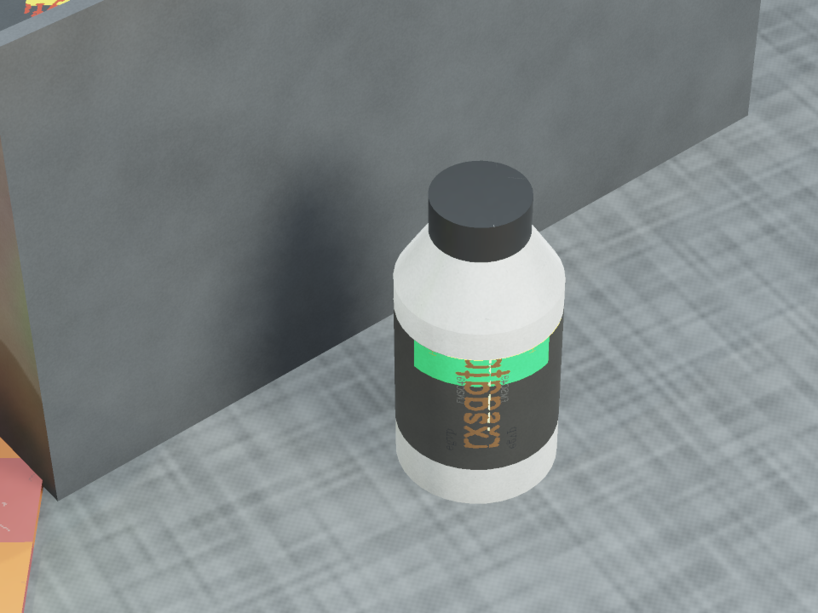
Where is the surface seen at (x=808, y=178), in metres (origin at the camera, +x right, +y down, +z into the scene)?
(0.141, -0.045, 0.837)

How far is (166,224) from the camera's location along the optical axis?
69.0 cm

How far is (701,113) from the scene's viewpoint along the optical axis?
0.843 meters

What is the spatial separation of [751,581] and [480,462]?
88 millimetres

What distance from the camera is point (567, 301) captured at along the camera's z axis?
2.592 feet

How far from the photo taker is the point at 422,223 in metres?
0.770

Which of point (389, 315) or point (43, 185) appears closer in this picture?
point (43, 185)

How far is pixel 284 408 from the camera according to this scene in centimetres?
75.4

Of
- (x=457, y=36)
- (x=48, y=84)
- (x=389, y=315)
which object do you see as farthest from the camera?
(x=389, y=315)

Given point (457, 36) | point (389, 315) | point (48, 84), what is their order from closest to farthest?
point (48, 84) < point (457, 36) < point (389, 315)

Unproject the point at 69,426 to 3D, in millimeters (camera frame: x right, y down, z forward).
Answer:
(-102, 36, 709)

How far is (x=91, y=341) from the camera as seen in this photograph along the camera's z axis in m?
0.696

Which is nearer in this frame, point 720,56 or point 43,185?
point 43,185

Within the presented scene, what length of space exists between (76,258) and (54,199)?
0.024m

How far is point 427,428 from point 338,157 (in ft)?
0.290

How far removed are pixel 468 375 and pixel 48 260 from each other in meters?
0.125

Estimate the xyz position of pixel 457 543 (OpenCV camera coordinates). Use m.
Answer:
(0.014, 0.071, 0.711)

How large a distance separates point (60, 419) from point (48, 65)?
126 mm

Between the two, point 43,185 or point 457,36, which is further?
point 457,36

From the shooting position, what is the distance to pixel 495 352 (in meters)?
0.680

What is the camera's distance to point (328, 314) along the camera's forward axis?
763 mm

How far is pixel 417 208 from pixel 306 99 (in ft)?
0.254

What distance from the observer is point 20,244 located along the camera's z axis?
65.5 centimetres
